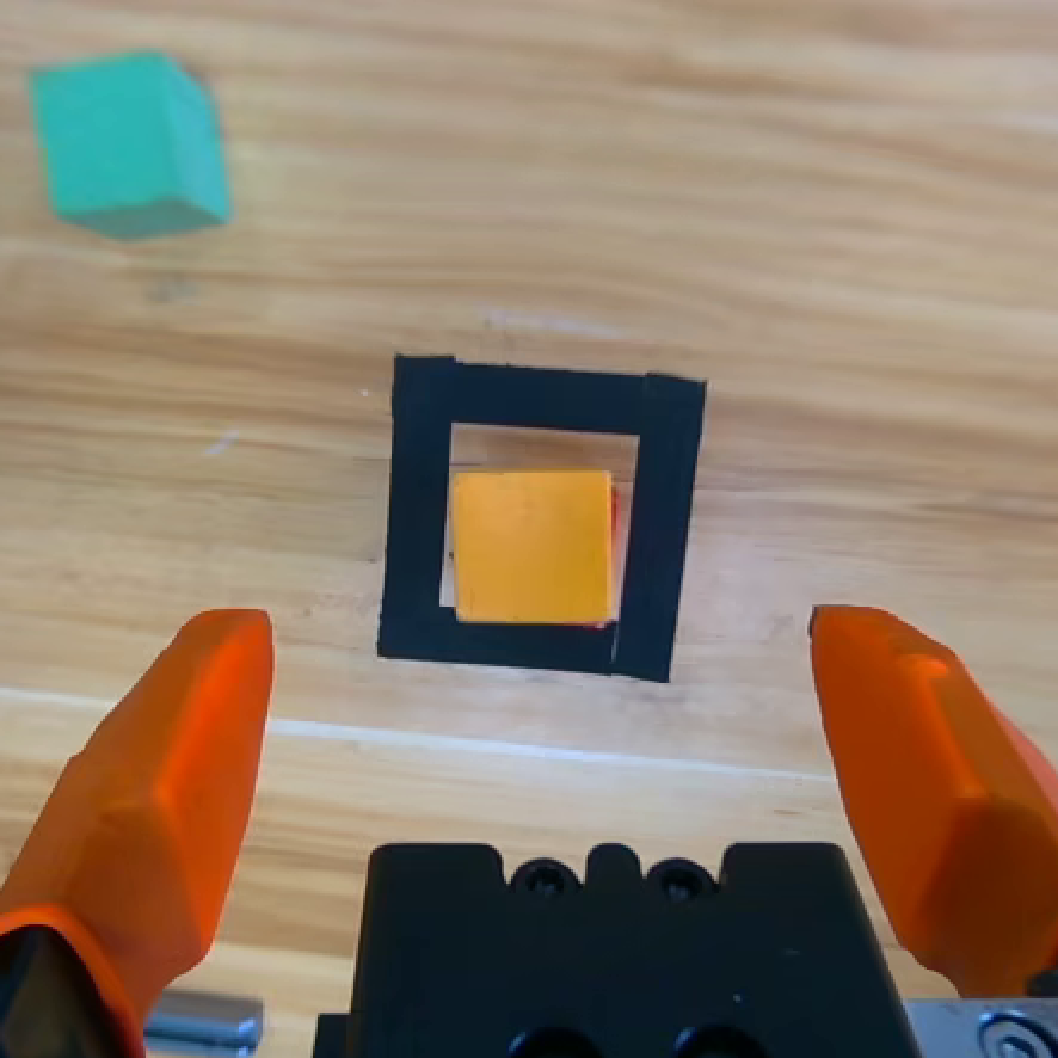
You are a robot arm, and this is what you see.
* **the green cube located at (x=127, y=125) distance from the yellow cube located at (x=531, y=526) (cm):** 16
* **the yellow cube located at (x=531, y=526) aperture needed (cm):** 4
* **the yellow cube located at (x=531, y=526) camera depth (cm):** 24
